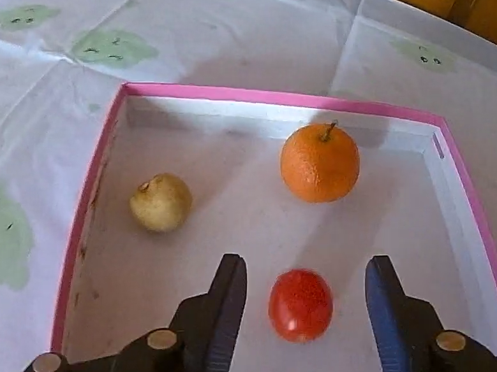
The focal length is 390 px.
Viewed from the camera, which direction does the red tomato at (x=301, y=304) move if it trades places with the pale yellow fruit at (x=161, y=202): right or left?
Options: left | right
left
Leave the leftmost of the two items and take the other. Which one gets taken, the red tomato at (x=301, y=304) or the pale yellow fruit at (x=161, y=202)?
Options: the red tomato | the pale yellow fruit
the red tomato
